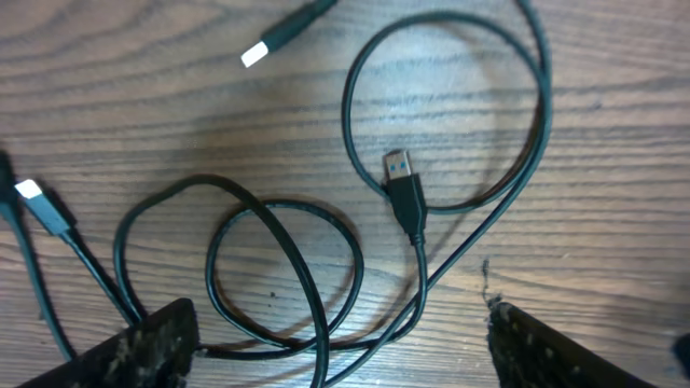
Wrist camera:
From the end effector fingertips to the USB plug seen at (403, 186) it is 9.6 cm.
